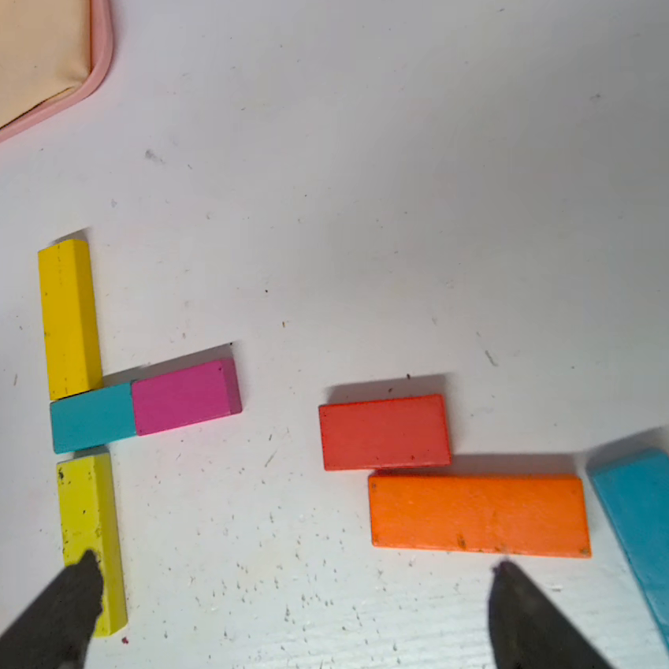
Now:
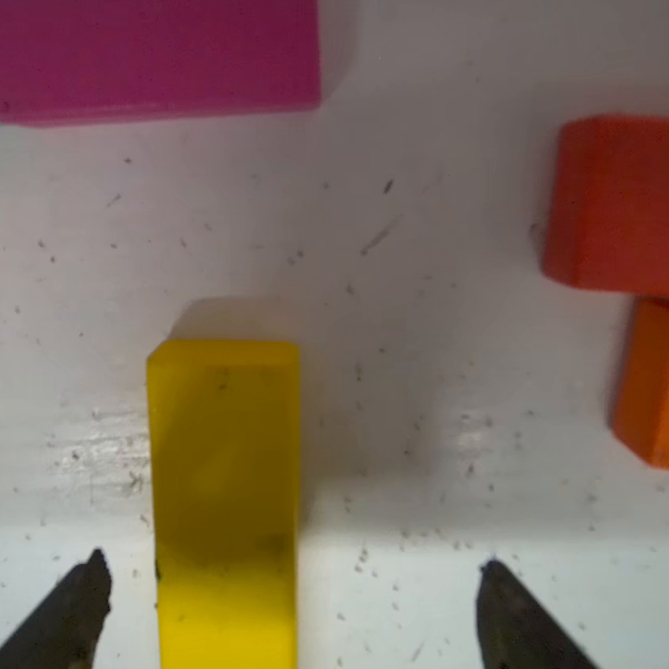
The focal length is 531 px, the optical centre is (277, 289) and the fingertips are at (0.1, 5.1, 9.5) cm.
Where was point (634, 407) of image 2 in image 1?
[371, 521]
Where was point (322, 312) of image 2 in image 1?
[254, 492]
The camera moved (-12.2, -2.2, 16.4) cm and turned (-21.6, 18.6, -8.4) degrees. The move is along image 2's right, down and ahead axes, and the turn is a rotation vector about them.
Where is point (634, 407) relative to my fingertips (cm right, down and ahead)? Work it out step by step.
Match in image 1: (371, 521)
Lens distortion: small
With the camera's turn undone = (371, 521) rotated by (21.6, -18.6, 8.4) degrees = (177, 305)
Disparity in x = 177 - 634 = -457 px
Pixels from centre = 177 - 277 = -100 px
Depth = (focal length * move right - pixels from centre * move ahead) / disparity = (531 * (-12.2) - (-100) * 16.4) / (-457) = (-6478.2 - (-1640)) / (-457) = -4838.2 / (-457) = 10.6 cm
Right of the camera ≈ 7.1 cm
Down from the camera ≈ 2.2 cm
Offset = (right, down, depth) - fingertips = (7.1, 2.2, 10.6) - (0.1, 5.1, 9.5) = (7.0, -2.9, 1.1) cm
Between the fingers? no
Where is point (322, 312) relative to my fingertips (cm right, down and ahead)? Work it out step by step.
Match in image 1: (254, 492)
Lens distortion: small
With the camera's turn undone = (254, 492) rotated by (21.6, -18.6, 8.4) degrees = (63, 270)
Disparity in x = 63 - 322 = -259 px
Pixels from centre = 63 - 277 = -214 px
Depth = (focal length * move right - pixels from centre * move ahead) / disparity = (531 * (-12.2) - (-214) * 16.4) / (-259) = (-6478.2 - (-3509.6)) / (-259) = -2968.6 / (-259) = 11.5 cm
Right of the camera = (x - centre x) * depth / focal length = (322 - 277) * 11.5 / 531 = 1.0 cm
Down from the camera = (y - centre y) * depth / focal length = (312 - 289) * 11.5 / 531 = 0.5 cm
Offset = (right, down, depth) - fingertips = (1.0, 0.5, 11.5) - (0.1, 5.1, 9.5) = (0.9, -4.6, 2.0) cm
Between the fingers? no
